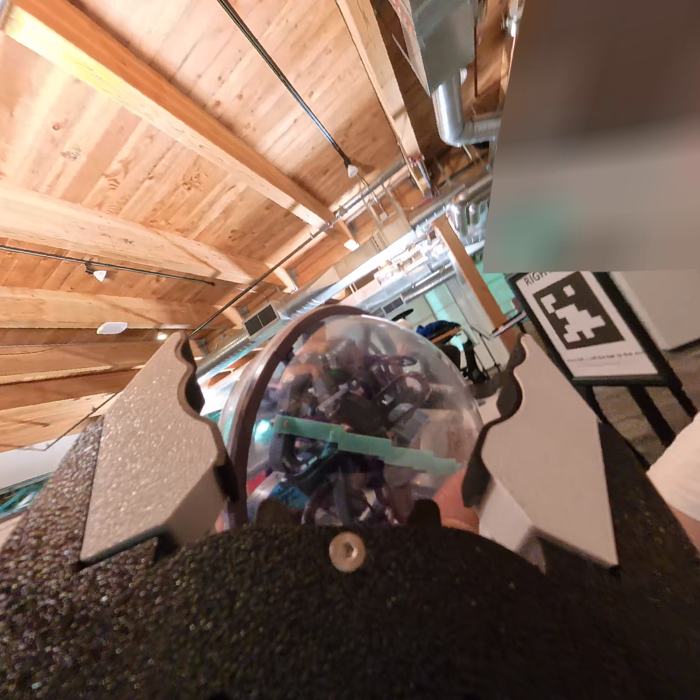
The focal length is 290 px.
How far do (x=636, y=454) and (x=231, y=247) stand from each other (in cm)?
406.1

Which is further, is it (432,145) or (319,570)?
(432,145)

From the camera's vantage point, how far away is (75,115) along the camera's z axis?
186.7cm

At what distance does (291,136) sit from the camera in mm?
2709

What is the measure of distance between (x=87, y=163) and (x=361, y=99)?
228.5cm

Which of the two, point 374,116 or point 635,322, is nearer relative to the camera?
point 635,322

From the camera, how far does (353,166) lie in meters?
3.388

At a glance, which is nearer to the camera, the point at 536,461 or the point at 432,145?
the point at 536,461

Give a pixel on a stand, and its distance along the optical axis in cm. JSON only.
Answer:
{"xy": [579, 322], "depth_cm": 60.3}

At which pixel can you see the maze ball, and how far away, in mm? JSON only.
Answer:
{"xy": [352, 409], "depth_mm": 143}

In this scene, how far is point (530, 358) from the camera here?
104 mm

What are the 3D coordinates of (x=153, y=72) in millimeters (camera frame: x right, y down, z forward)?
(-1214, -1719, 1816)

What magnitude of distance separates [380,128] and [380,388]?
3.777 metres

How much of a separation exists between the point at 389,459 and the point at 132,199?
336.1 cm

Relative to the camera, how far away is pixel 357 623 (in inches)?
1.66

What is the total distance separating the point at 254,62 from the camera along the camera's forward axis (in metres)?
2.048

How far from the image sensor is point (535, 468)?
0.068m

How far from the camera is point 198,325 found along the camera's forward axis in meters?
4.468

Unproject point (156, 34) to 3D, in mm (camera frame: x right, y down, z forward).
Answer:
(-1121, -1829, 1702)
